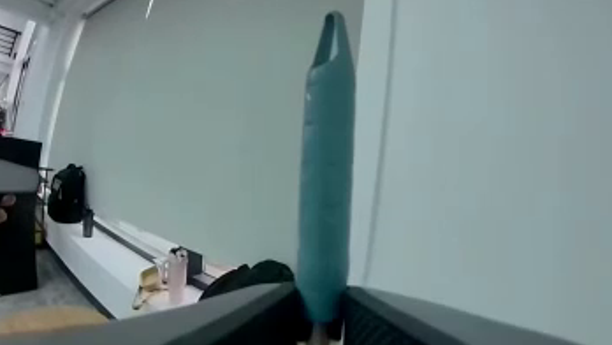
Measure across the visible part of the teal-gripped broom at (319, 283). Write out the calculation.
Real size: about 1.8 cm
Endpoints: (297, 283), (343, 285)
Size in pixels = sqrt((343 - 297)^2 + (285 - 283)^2) = 46 px
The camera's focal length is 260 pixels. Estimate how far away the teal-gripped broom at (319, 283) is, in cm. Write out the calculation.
Depth = focal length * real size / size in pixels = 260 * 1.8 / 46 = 10.2 cm
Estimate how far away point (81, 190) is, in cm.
177.6
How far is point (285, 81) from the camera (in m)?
1.110
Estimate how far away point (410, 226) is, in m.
0.672
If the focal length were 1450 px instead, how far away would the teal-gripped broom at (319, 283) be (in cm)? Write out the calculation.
Depth = focal length * real size / size in pixels = 1450 * 1.8 / 46 = 56.7 cm
